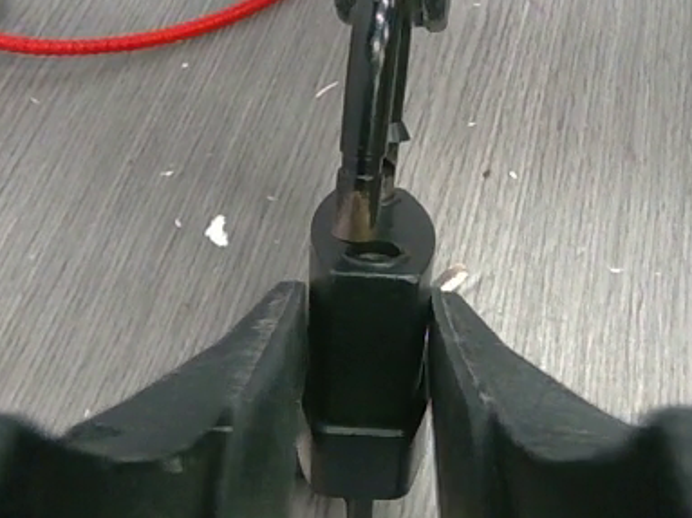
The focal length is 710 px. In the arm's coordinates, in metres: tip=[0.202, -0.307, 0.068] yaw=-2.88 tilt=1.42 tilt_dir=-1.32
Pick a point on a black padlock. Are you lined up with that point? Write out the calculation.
Black padlock: pixel (374, 235)
Where the gripper would land if it went straight down: (362, 299)
Offset right in the image: about 0.002 m
Offset up in the image: about 0.001 m
Image right, in the arm's axes = (cos(yaw), sin(yaw)) = (cos(-2.88), sin(-2.88)) = (-0.966, -0.259)
Image up, in the arm's axes = (-sin(yaw), cos(yaw)) = (0.259, -0.966)
Move = offset right * image right + offset up * image up = 0.002 * (-0.966, -0.259) + 0.001 * (0.259, -0.966) = (-0.002, -0.001) m
New position = tip + move = (0.202, -0.307) + (-0.002, -0.001) = (0.200, -0.308) m
Length of the move = sqrt((-0.002)^2 + (-0.001)^2) = 0.002 m
Lined up (within 0.02 m)? 0.002 < 0.02, so yes
